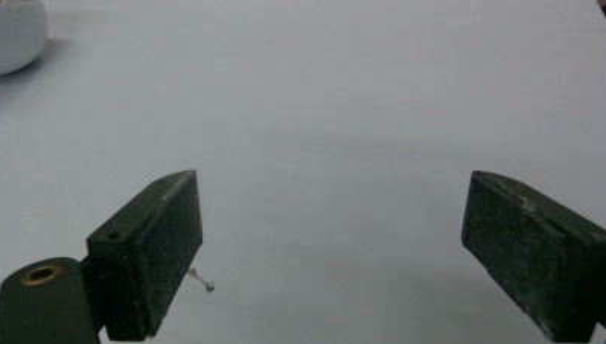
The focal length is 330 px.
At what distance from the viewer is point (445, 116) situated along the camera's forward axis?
159mm

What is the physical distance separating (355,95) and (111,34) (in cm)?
21.1

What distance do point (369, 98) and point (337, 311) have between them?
0.355 ft

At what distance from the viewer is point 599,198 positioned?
0.12 metres

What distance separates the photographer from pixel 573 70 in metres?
0.17

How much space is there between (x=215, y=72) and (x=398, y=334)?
0.577ft

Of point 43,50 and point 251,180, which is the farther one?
point 43,50

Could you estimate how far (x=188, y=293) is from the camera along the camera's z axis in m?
0.13

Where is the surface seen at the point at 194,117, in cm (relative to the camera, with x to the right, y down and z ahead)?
(-6.1, -3.0, 18.6)

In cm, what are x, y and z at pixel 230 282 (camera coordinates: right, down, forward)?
(-2.8, 4.2, 12.6)

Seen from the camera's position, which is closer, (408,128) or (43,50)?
(408,128)

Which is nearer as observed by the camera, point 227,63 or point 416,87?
point 416,87

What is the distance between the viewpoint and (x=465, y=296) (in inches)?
4.39

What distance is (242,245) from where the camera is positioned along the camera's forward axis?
0.14 meters

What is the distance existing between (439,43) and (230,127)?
130mm

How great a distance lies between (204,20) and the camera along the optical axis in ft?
0.82

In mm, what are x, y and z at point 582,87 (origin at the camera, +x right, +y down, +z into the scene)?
(135, -41, 158)

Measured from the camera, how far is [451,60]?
0.18m

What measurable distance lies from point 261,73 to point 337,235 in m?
0.12

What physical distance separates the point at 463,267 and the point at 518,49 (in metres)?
0.13

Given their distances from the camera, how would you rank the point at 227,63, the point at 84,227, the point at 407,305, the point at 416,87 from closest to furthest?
the point at 407,305
the point at 84,227
the point at 416,87
the point at 227,63

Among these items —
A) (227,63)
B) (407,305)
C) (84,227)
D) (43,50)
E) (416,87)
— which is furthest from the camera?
(43,50)

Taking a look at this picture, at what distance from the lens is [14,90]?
234 mm
